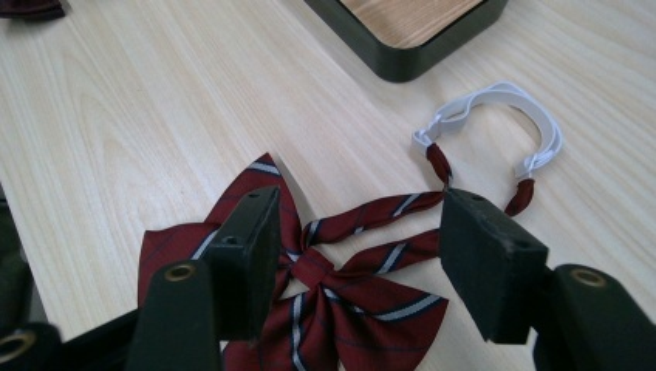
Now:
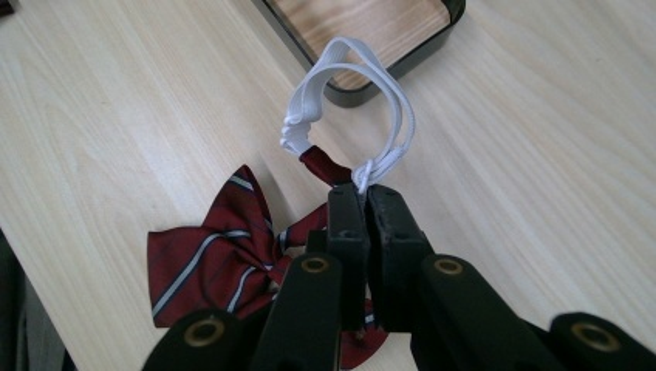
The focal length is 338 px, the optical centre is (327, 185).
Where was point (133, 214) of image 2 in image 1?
[158, 201]
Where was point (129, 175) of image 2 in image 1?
[157, 160]
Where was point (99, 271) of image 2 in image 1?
[113, 266]
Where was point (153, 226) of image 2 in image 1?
[178, 213]
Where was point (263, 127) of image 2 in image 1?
[306, 106]
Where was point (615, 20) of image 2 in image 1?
out of view
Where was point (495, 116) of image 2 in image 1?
[569, 85]
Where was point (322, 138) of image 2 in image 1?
[371, 113]
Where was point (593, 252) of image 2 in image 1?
out of view
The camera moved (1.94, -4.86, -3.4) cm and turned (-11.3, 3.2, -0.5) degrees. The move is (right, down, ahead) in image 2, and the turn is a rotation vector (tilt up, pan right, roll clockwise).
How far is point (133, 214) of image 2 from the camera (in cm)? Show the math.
Same point in image 1: (158, 201)
Lens distortion: small
With the camera's turn undone = (158, 201) rotated by (11.3, -3.2, 0.5) degrees = (132, 132)
Disparity in y = 132 - 214 = -82 px
Pixels from centre = 132 - 185 = -53 px
Depth = (focal length * move down - pixels from centre * move ahead) / disparity = (338 * (-4.86) - (-53) * (-3.4)) / (-82) = (-1642.68 - 180.2) / (-82) = -1822.88 / (-82) = 22.2 cm
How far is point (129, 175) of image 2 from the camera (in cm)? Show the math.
Same point in image 1: (157, 160)
Lens distortion: small
With the camera's turn undone = (157, 160) rotated by (11.3, -3.2, 0.5) degrees = (126, 87)
Disparity in y = 87 - 175 = -88 px
Pixels from centre = 87 - 185 = -98 px
Depth = (focal length * move down - pixels from centre * move ahead) / disparity = (338 * (-4.86) - (-98) * (-3.4)) / (-88) = (-1642.68 - 333.2) / (-88) = -1975.88 / (-88) = 22.5 cm
